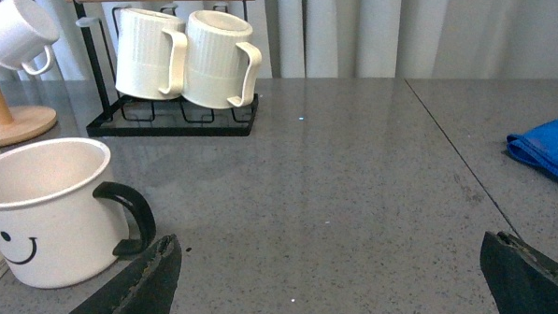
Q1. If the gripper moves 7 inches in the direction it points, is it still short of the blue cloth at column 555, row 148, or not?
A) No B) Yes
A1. B

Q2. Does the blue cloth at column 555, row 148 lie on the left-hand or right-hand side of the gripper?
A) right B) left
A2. A

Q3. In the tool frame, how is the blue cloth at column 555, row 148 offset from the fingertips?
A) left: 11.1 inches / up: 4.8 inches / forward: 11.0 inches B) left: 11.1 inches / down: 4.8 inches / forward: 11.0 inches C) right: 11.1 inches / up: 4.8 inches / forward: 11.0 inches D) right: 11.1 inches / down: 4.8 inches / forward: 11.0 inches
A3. D

